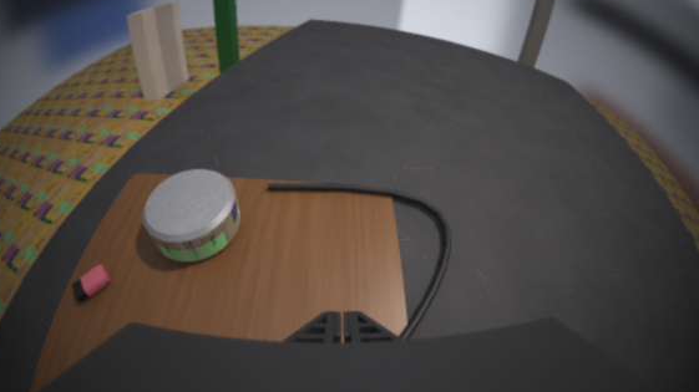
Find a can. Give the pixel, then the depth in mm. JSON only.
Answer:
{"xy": [192, 214], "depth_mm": 204}

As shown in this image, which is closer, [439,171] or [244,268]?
[244,268]

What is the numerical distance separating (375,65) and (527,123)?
0.341 metres

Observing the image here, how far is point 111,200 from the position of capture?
249 mm

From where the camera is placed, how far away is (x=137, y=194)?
0.845 ft

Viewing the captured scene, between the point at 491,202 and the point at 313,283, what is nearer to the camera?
the point at 313,283

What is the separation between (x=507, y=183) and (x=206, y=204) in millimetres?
340

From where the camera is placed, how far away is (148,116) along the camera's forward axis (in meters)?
1.765

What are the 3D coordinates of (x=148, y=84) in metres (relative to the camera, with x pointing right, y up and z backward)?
(-1.607, 0.921, -1.848)

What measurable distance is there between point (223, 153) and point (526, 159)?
0.422 metres

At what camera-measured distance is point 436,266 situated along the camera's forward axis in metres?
0.238

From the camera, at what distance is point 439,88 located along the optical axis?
0.535 m

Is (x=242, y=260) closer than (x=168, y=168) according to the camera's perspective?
Yes

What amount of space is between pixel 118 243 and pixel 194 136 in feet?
0.597

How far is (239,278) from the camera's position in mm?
209

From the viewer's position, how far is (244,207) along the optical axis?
10.33 inches

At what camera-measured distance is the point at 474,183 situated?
0.327 metres

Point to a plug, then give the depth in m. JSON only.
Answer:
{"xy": [91, 283], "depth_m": 0.166}

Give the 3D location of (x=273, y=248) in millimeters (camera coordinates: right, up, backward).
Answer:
(-63, -43, -233)
